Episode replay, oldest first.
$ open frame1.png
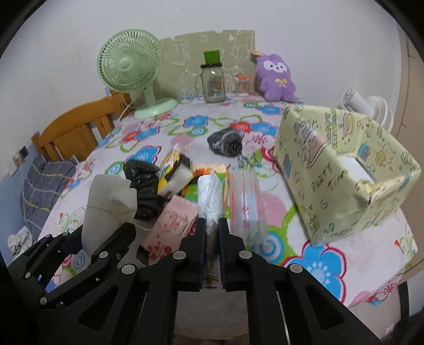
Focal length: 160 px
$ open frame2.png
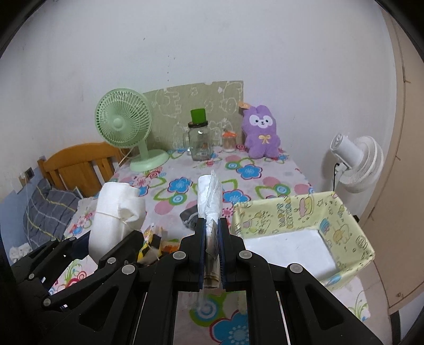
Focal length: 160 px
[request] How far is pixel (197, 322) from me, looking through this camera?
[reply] 17.6 centimetres.
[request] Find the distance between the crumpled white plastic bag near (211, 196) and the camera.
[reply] 13.6 centimetres.
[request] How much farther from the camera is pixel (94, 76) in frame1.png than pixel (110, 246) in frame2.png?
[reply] 38.6 centimetres.
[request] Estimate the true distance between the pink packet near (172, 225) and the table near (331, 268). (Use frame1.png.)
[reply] 18.4 centimetres.
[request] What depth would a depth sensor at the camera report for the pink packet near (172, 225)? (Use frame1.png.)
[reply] 16.9 centimetres.
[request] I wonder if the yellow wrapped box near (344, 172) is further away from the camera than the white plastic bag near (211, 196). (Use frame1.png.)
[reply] No.
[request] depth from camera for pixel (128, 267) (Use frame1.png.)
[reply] 6.4 centimetres.
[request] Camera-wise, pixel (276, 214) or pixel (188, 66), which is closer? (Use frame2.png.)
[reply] Pixel (276, 214).
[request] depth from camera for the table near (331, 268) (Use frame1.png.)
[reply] 12.2 centimetres.
